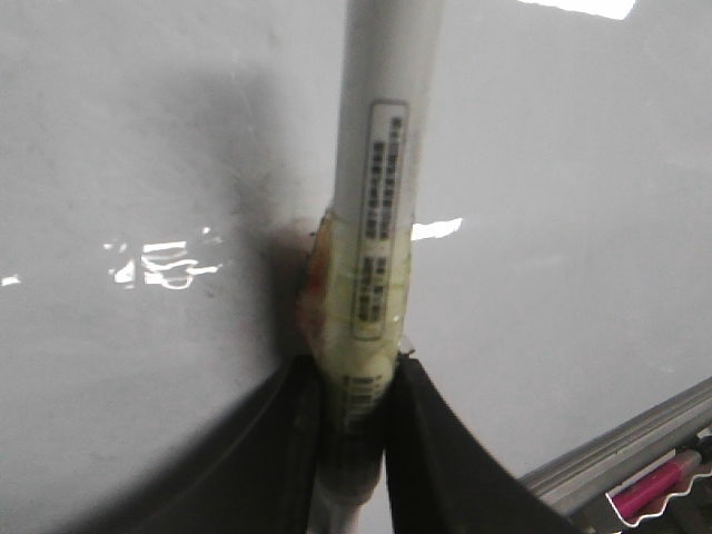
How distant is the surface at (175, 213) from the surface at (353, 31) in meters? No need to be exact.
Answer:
0.04 metres
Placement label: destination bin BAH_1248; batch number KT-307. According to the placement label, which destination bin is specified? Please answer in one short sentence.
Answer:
The specified destination bin is BAH_1248.
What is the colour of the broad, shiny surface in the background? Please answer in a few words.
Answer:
It is grey.
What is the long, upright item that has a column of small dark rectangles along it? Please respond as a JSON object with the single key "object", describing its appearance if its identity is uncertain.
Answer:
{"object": "pale rod-shaped item with a narrow marked strip"}
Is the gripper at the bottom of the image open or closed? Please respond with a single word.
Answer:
Closed
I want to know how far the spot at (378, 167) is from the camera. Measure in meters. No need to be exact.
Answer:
0.08 metres
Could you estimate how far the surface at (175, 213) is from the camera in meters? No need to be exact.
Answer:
0.09 metres
